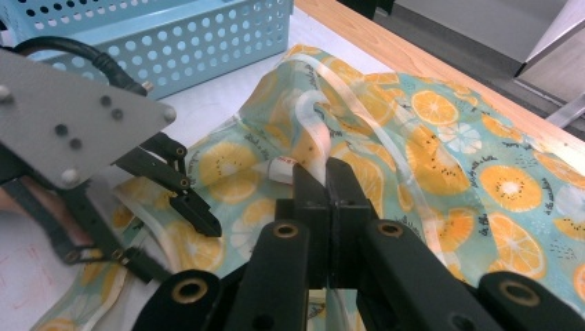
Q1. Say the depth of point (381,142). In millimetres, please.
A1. Close to 177 mm.

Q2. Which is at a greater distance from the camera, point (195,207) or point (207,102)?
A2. Point (207,102) lies farther out.

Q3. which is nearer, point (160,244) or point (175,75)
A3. Point (160,244) is closest.

